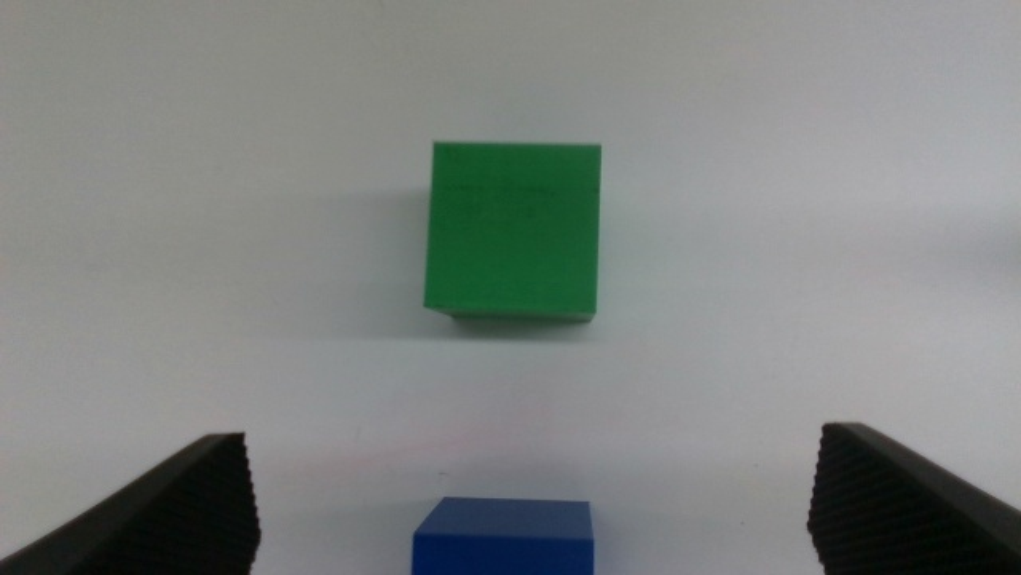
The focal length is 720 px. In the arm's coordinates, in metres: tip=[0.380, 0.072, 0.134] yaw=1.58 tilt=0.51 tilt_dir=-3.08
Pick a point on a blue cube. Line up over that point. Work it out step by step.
Blue cube: pixel (503, 537)
Going straight down, the gripper lands at: (539, 443)
Error right in the picture ≈ -0.010 m
Error up in the picture ≈ -0.023 m
Picture right, in the arm's axes = (cos(yaw), sin(yaw)) = (cos(1.58), sin(1.58)) = (-0.009, 1.000)
Picture up, in the arm's axes = (-sin(yaw), cos(yaw)) = (-1.000, -0.009)
Move = error right × picture right + error up × picture up = -0.010 × (-0.009, 1.000) + (-0.023) × (-1.000, -0.009) = (0.023, -0.010) m
New position = tip + move = (0.380, 0.072) + (0.023, -0.010) = (0.403, 0.062) m
Distance to move = √(0.023² + (-0.010)²) = 0.025 m
Lined up before the move (within 0.02 m)? 0.025 ≥ 0.02, so no
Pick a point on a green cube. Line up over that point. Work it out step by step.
Green cube: pixel (516, 232)
Going straight down, the gripper lands at: (539, 443)
Error right in the picture ≈ -0.006 m
Error up in the picture ≈ 0.060 m
Picture right, in the arm's axes = (cos(yaw), sin(yaw)) = (cos(1.58), sin(1.58)) = (-0.009, 1.000)
Picture up, in the arm's axes = (-sin(yaw), cos(yaw)) = (-1.000, -0.009)
Move = error right × picture right + error up × picture up = -0.006 × (-0.009, 1.000) + 0.060 × (-1.000, -0.009) = (-0.060, -0.007) m
New position = tip + move = (0.380, 0.072) + (-0.060, -0.007) = (0.320, 0.065) m
Distance to move = √((-0.060)² + (-0.007)²) = 0.060 m
Lined up before the move (within 0.02 m)? 0.060 ≥ 0.02, so no
